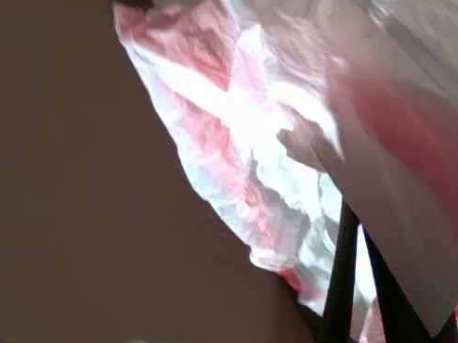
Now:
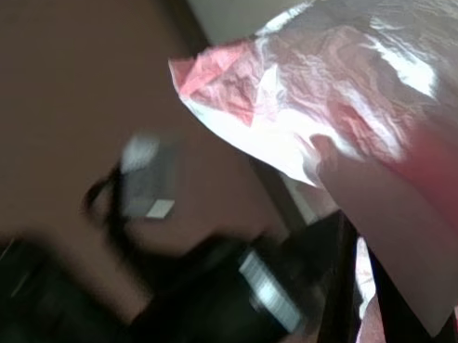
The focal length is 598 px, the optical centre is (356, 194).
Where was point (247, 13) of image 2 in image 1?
out of view
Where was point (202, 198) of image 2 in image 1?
[154, 183]
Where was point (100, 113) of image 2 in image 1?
[36, 93]
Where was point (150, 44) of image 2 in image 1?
[90, 15]
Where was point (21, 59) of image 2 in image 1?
out of view
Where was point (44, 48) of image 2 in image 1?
out of view
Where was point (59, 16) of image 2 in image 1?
out of view
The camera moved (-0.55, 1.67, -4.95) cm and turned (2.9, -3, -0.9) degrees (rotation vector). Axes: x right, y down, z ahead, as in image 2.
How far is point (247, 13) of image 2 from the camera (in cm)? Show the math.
In image 1: out of view, so can't triangulate
Depth by eye ≈ 77.1 cm
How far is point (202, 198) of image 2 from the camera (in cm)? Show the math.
In image 1: (154, 183)
Lens distortion: small
Corrected for the turn = (154, 183) rotated by (-2.9, 3, 0.9) degrees = (188, 210)
Shift in x = 188 - 202 = -14 px
Pixels from centre = 188 - 356 = -168 px
Depth = (focal length · move right - pixels from centre · move ahead) / shift = (598 · (-0.55) - (-168) · (-4.95)) / (-14) = (-328.9 - 831.6) / (-14) = -1160.5 / (-14) = 82.9 cm
